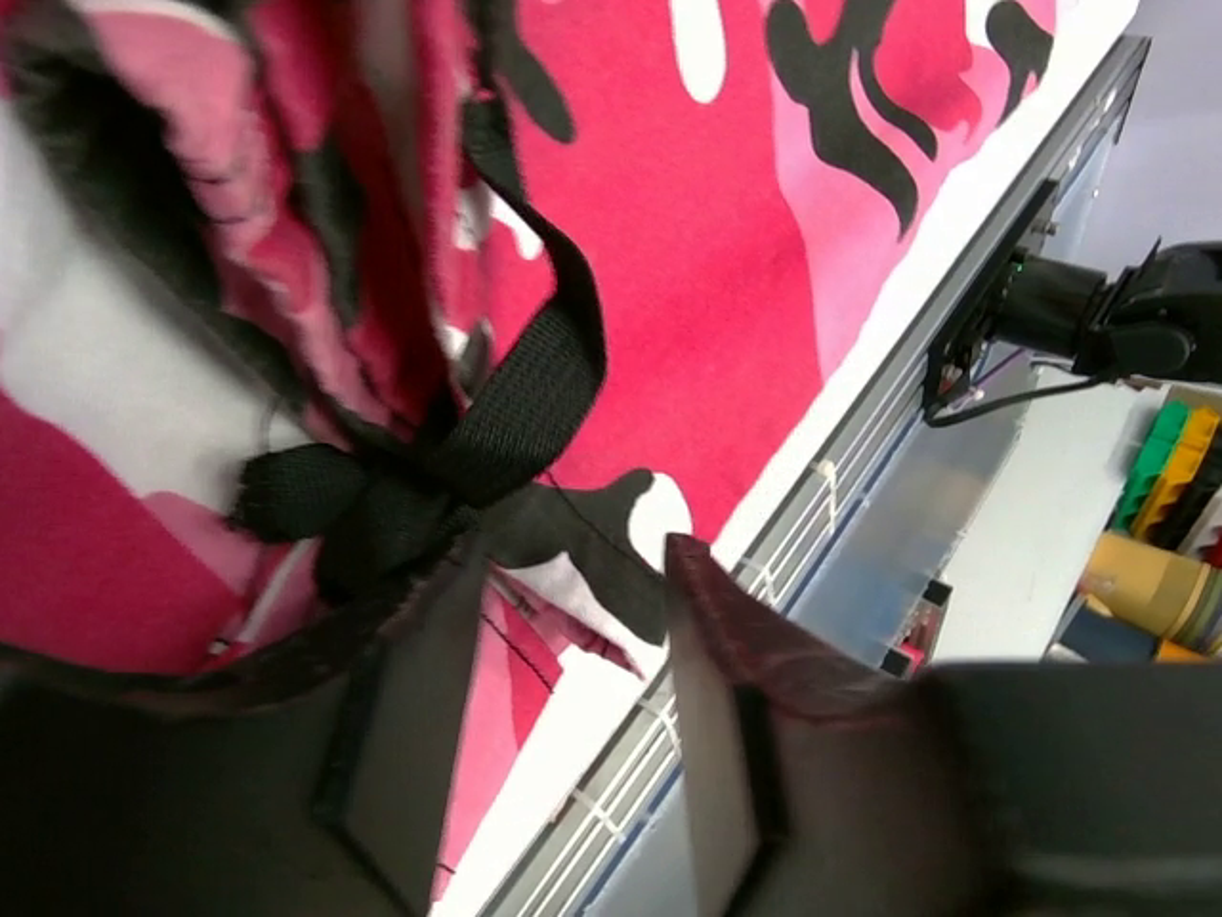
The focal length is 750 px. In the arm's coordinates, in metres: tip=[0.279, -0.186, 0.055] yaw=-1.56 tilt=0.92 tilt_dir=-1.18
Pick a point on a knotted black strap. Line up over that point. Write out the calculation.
Knotted black strap: at (516, 402)
Where the gripper would land: (529, 527)
Error right in the image: about -0.011 m
Error up in the image: about 0.037 m
Image right, in the arm's axes = (cos(yaw), sin(yaw)) = (cos(-1.56), sin(-1.56)) = (0.011, -1.000)
Image up, in the arm's axes = (-sin(yaw), cos(yaw)) = (1.000, 0.011)
Move = error right * image right + error up * image up = -0.011 * (0.011, -1.000) + 0.037 * (1.000, 0.011) = (0.037, 0.011) m
New position = tip + move = (0.279, -0.186) + (0.037, 0.011) = (0.316, -0.175) m
Length of the move = sqrt(0.037^2 + 0.011^2) = 0.039 m
Lined up before the move (within 0.02 m)? 0.039 >= 0.02, so no
